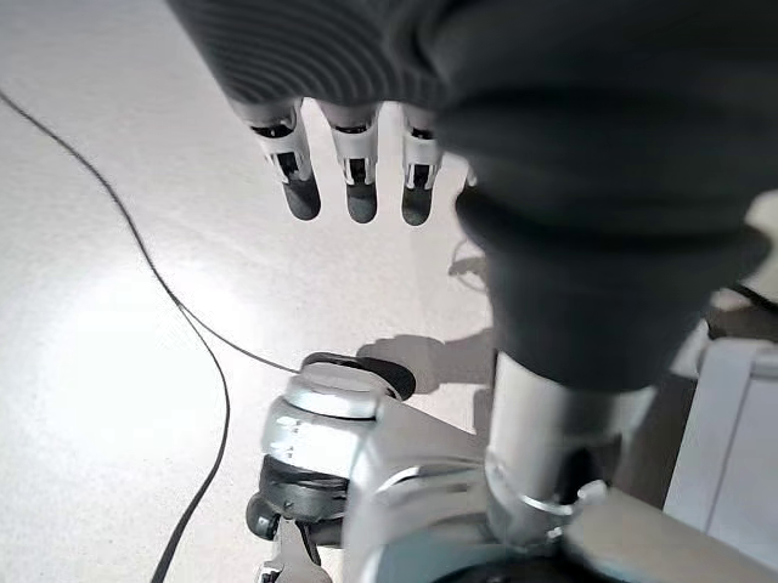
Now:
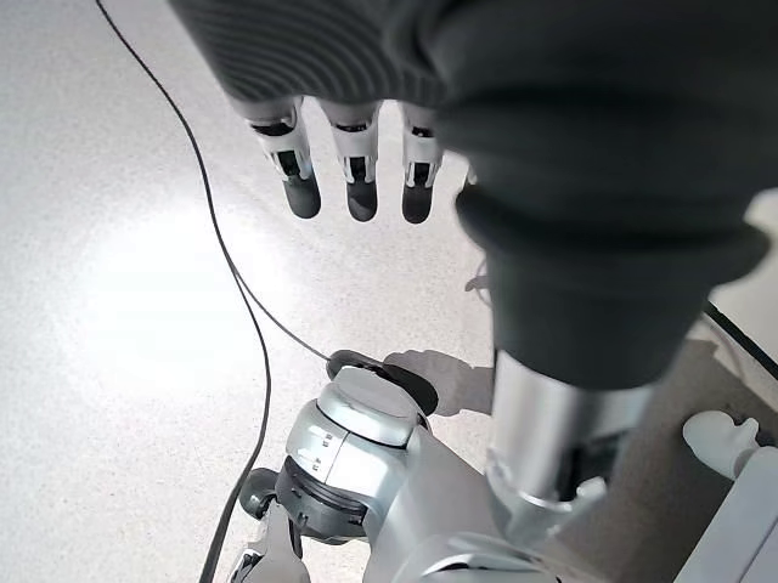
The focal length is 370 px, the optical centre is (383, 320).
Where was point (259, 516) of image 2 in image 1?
[270, 537]
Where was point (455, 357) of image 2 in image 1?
[423, 336]
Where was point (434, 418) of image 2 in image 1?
[413, 398]
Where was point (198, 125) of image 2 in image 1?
[113, 173]
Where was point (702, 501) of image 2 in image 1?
[678, 408]
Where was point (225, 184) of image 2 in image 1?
[153, 223]
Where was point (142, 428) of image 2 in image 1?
[129, 486]
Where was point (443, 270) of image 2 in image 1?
[389, 256]
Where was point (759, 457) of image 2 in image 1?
[714, 350]
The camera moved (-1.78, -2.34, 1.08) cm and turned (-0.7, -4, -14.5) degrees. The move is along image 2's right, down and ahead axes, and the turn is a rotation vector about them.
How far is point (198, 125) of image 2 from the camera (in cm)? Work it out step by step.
Match in image 1: (113, 173)
Lens distortion: small
Without the rotation = (113, 173) rotated by (0.7, 4, 14.5) degrees = (192, 117)
Disparity in y = 117 - 125 = -8 px, too small to triangulate
Estimated depth ≈ 62.5 cm
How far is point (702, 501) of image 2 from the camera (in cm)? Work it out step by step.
Match in image 1: (678, 408)
Lens distortion: small
Without the rotation = (678, 408) rotated by (0.7, 4, 14.5) degrees = (688, 486)
Disparity in y = 486 - 501 = -15 px
Pixels from centre = 486 - 320 = 166 px
Depth = (focal length * move down - pixels from centre * move ahead) / disparity = (370 * (-2.34) - 166 * 1.08) / (-15) = (-865.8 - 179.28) / (-15) = -1045.08 / (-15) = 69.7 cm
